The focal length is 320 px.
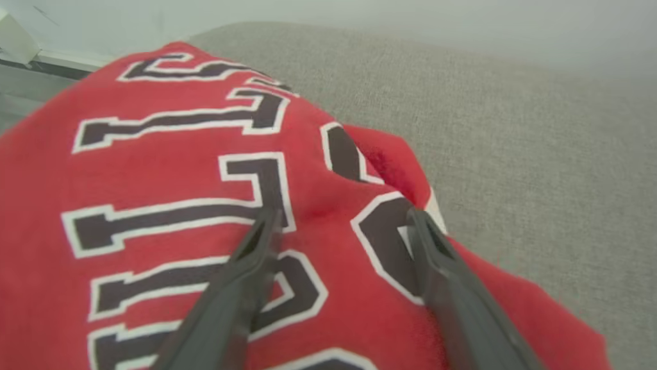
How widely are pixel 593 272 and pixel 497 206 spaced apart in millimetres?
49

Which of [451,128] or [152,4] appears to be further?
[152,4]

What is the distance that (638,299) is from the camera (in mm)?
128

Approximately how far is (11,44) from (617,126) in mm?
1011

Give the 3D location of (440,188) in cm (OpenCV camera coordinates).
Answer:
(5.7, 0.2, 15.8)

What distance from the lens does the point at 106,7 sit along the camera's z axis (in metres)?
0.52

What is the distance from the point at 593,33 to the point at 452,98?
0.872 ft

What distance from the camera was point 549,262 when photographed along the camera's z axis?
0.14 meters

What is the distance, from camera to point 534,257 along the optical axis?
139 millimetres

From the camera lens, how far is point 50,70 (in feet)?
2.21

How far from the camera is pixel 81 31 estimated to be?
1.947ft

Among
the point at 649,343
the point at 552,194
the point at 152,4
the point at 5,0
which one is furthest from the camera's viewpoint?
the point at 5,0

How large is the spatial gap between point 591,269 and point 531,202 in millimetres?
38

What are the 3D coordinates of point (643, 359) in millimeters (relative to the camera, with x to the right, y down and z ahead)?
(128, 71, 117)

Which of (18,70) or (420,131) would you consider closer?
(420,131)

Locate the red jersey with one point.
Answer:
(50, 221)

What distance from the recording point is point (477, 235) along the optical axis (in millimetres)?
145

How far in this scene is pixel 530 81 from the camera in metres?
0.20
